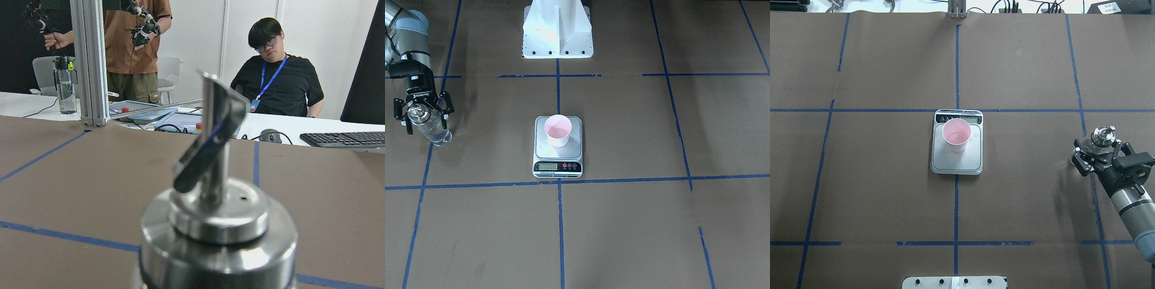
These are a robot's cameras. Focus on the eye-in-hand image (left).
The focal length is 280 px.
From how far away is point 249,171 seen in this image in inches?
19.80

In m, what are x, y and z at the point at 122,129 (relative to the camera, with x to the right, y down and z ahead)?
(-0.176, -0.034, 0.692)

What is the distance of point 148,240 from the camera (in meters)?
0.082

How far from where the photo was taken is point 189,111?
48.79 inches

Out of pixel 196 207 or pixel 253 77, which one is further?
pixel 253 77

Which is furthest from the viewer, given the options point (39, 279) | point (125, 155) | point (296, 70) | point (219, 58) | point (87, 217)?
point (219, 58)

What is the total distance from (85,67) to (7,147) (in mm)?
237

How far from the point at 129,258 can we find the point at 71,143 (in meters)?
0.376

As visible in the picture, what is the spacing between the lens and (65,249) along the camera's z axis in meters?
0.303

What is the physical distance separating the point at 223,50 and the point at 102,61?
192.2 cm

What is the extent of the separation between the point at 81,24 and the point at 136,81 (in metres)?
1.099

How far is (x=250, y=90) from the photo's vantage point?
5.699 feet

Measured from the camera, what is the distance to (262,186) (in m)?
0.454

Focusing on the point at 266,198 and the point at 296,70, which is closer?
the point at 266,198

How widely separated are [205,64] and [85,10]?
1953mm

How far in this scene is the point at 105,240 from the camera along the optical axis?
1.049 ft

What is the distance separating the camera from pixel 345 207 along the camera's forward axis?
405 millimetres

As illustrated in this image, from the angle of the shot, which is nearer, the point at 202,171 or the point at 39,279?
the point at 202,171

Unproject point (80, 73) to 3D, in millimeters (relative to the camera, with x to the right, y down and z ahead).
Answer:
(-264, -163, 649)

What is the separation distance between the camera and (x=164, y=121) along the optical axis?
3.376ft

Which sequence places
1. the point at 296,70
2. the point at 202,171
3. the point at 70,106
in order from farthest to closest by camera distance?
1. the point at 296,70
2. the point at 70,106
3. the point at 202,171

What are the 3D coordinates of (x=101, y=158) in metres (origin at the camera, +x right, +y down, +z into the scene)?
(-0.176, 0.028, 0.534)

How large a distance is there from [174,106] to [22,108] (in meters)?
0.705
